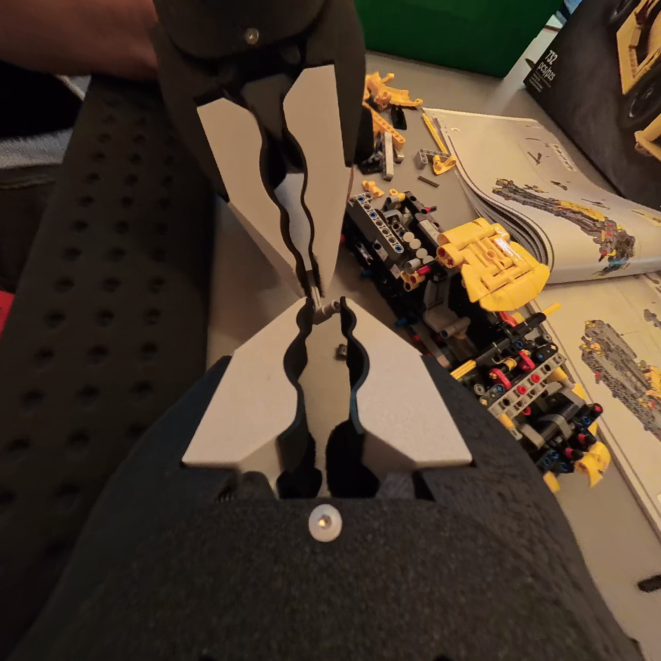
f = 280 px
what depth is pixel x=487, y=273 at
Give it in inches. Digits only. 6
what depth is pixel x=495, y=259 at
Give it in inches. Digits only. 7
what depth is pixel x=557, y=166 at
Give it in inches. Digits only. 14
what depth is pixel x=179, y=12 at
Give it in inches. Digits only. 4
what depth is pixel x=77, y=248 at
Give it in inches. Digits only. 7
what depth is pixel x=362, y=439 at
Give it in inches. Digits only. 3
